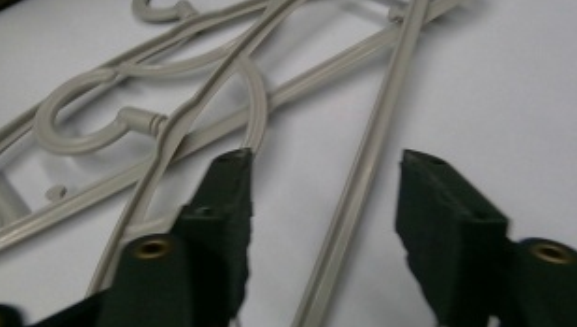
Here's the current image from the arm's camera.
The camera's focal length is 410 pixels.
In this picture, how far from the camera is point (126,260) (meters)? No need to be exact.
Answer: 0.07 meters
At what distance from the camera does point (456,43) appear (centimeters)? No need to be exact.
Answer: 24 centimeters
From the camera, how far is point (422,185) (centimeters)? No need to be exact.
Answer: 9 centimeters
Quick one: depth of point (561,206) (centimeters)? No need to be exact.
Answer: 18 centimeters
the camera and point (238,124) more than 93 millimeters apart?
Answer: yes
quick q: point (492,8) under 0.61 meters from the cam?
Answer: yes
